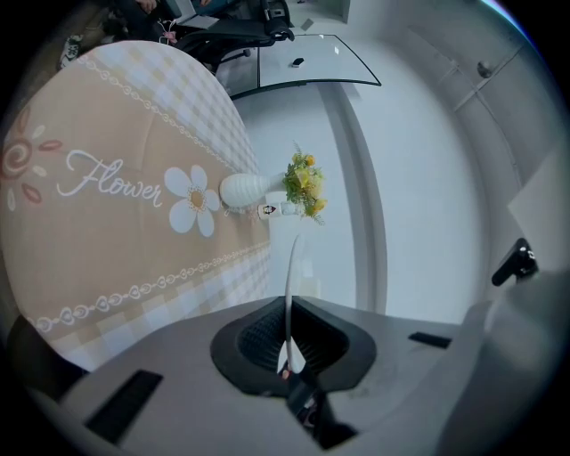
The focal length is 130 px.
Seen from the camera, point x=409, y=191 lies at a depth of 67.4 cm.
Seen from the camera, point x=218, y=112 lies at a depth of 35.7 cm.
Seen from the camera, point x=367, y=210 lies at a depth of 83.5 cm.
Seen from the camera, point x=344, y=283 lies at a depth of 82.3 cm.
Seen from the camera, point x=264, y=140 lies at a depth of 96.7 cm.
